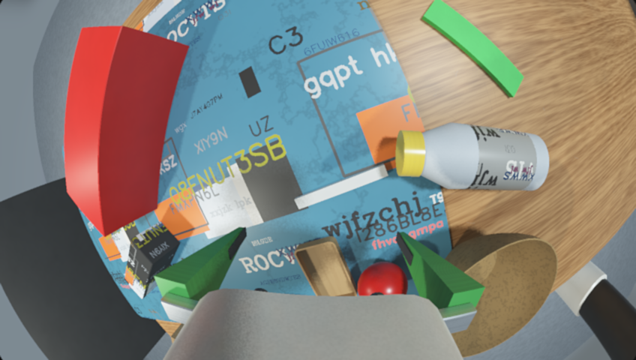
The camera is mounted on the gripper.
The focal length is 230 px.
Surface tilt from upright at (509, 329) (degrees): 14
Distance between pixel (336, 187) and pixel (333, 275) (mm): 87
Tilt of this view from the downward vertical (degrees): 17
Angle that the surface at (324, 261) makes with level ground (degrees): 0
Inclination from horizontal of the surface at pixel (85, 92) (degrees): 0
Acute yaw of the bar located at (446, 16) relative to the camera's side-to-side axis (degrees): 34
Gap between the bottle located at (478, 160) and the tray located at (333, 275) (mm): 76
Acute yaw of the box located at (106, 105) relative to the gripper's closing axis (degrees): 69
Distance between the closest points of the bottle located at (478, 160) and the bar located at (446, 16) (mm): 32
